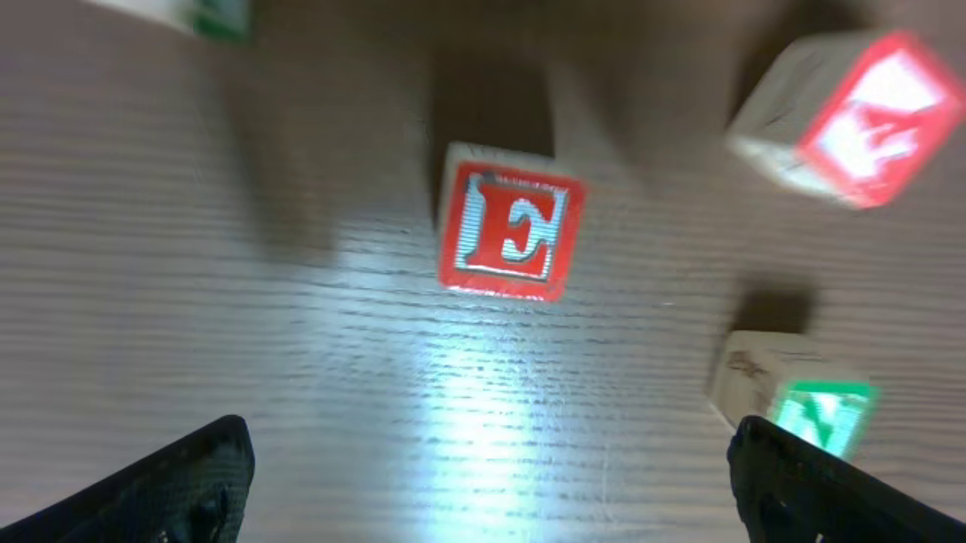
L/R offset from the fingertips to the cube at (x=850, y=115)	9.2 cm right
fingers to the cube at (x=850, y=115) forward along the tool axis	5.6 cm
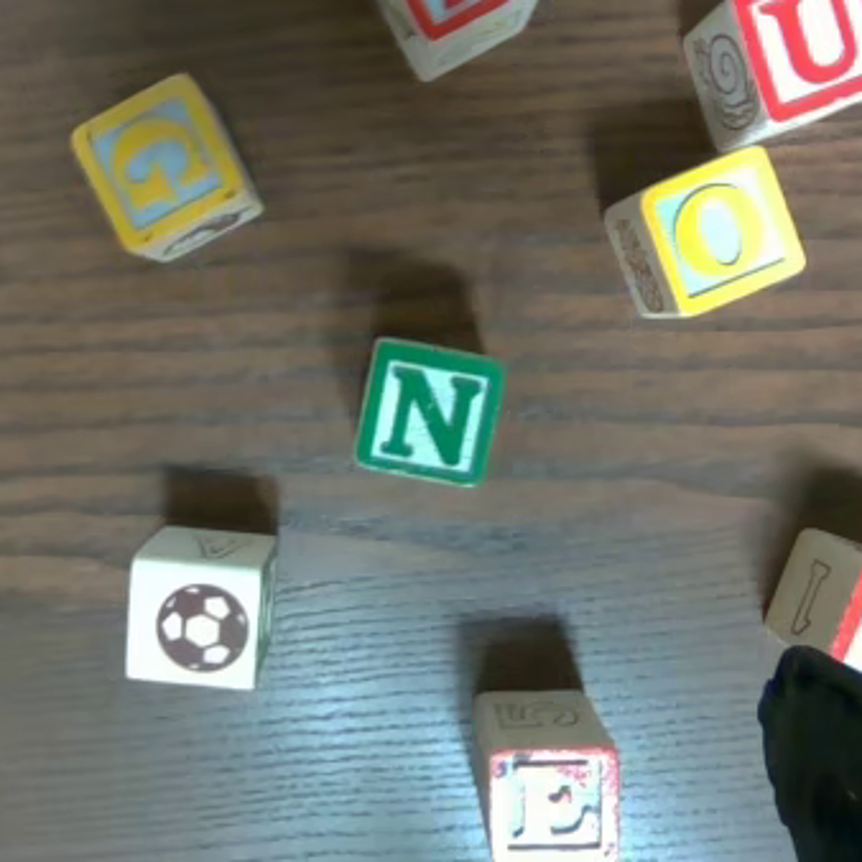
L/R offset from the fingertips to the cube at (x=154, y=149)	4.4 cm left
fingers to the cube at (x=154, y=149) forward along the tool axis	11.6 cm
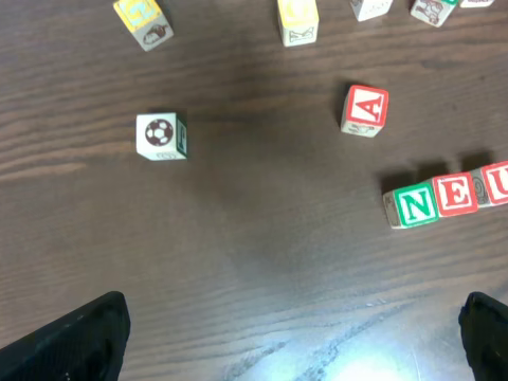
L/R offset from the fingertips to the cube at (x=160, y=127)	9.8 cm left
fingers to the cube at (x=160, y=127) forward along the tool axis	18.2 cm
